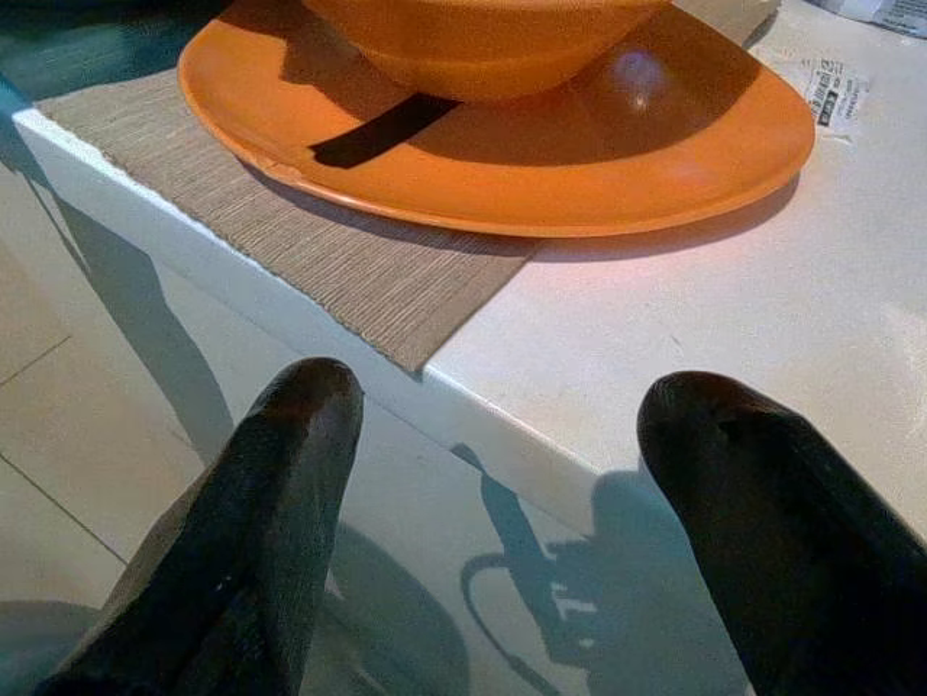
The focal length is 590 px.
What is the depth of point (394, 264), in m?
0.179
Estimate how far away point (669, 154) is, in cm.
21.1
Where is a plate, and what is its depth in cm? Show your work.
Location: (580, 160)
Edge pixels: (196, 115), (813, 125)
Apparent span = √((813 - 196)² + (125 - 115)²) = 617 px
Real span ≈ 21.0 cm
Distance from the camera = focal length · real span / apparent span = 590 · 21.0 / 617 = 20.1 cm
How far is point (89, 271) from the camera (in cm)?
32.8
